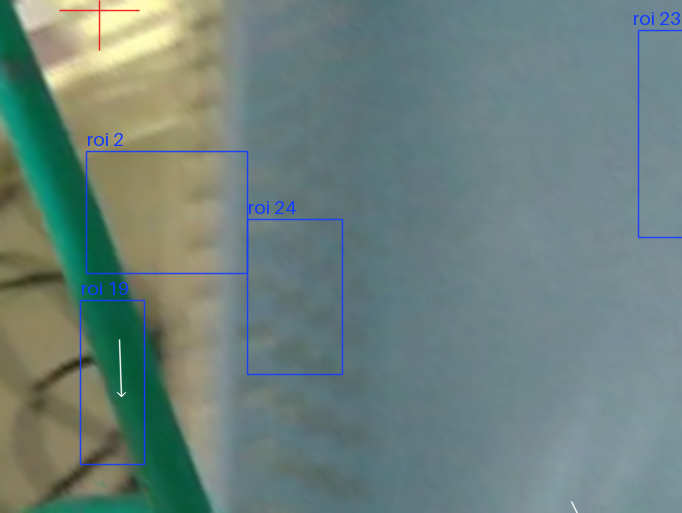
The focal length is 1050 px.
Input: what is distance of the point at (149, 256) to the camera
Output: ~37.9 centimetres
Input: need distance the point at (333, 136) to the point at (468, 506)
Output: ~11.9 centimetres
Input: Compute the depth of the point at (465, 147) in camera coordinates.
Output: ~33.7 centimetres
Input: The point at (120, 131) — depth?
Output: ~40.3 centimetres
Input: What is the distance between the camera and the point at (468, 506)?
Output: ~29.2 centimetres
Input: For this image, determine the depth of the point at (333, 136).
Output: ~32.9 centimetres
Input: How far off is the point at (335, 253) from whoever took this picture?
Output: ~31.3 centimetres
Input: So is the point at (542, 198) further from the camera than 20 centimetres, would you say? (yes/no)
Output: Yes
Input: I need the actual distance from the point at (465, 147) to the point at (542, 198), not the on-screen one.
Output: ~3.3 centimetres
